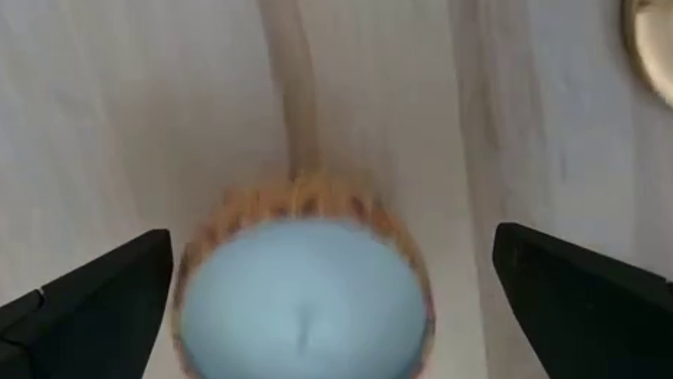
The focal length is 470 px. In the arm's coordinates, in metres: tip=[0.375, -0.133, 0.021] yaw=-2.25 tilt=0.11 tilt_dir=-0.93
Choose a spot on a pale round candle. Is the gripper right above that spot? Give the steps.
Pale round candle: at (302, 315)
Where the gripper would land: (330, 242)
Gap right in the picture ≈ -0.006 m
Gap up in the picture ≈ -0.015 m
Picture right, in the arm's axes = (cos(yaw), sin(yaw)) = (cos(-2.25), sin(-2.25)) = (-0.628, -0.778)
Picture up, in the arm's axes = (-sin(yaw), cos(yaw)) = (0.778, -0.628)
Move = gap right × picture right + gap up × picture up = -0.006 × (-0.628, -0.778) + (-0.015) × (0.778, -0.628) = (-0.008, 0.014) m
Target = tip + move = (0.375, -0.133) + (-0.008, 0.014) = (0.367, -0.119) m
Distance to move = √((-0.008)² + 0.014²) = 0.016 m
Lined up (within 0.02 m)? 0.016 < 0.02, so yes
